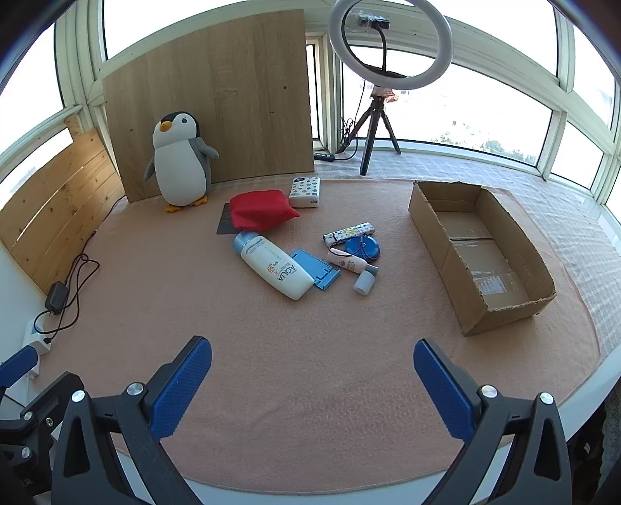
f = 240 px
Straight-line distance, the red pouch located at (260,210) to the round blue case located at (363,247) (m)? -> ~0.162 m
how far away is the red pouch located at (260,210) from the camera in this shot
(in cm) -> ~35.2 cm
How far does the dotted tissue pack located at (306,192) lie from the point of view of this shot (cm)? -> ~41.2 cm
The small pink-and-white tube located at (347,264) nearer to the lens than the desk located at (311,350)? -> no
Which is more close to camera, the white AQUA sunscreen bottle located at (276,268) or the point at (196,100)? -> the white AQUA sunscreen bottle located at (276,268)
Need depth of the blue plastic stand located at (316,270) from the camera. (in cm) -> ~33.0 cm
